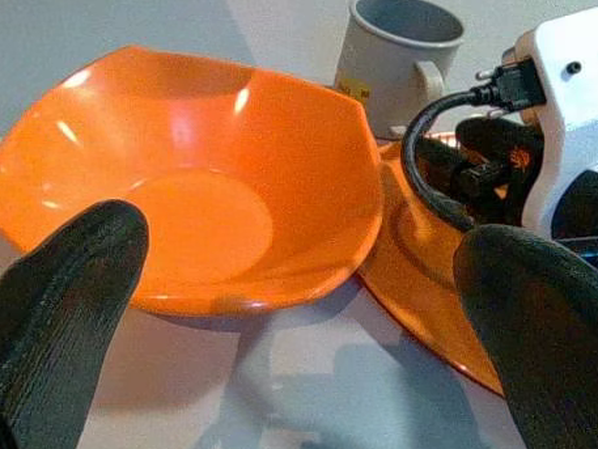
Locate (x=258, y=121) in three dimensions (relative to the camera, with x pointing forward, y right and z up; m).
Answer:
(0.319, -0.025, 0.063)

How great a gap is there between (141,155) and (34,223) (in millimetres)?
91

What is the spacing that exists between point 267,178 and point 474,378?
15.2 centimetres

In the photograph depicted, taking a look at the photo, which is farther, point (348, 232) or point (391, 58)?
point (391, 58)

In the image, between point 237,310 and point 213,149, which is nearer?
point 237,310

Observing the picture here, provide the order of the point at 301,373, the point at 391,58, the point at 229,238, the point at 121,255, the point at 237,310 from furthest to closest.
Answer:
the point at 391,58, the point at 229,238, the point at 301,373, the point at 237,310, the point at 121,255

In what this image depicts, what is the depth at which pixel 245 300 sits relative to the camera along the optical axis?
198mm

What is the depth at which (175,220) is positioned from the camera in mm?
290

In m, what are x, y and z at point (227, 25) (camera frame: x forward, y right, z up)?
(0.478, -0.066, 0.183)

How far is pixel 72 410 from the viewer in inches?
2.85

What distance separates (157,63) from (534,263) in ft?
0.908

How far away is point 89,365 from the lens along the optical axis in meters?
0.078

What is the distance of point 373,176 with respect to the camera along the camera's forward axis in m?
0.272

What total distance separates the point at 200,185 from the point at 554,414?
0.841 ft

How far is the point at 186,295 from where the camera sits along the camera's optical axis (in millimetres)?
195

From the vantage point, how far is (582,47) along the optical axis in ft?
0.749

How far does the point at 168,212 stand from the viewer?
11.50 inches

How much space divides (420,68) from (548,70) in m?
0.123

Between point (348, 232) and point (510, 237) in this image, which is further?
point (348, 232)

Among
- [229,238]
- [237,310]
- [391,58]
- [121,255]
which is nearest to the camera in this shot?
[121,255]

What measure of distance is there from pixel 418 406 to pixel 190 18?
39.2cm

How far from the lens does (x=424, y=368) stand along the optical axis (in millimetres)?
251

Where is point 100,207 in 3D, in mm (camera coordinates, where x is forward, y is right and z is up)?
(90, -35, 3)
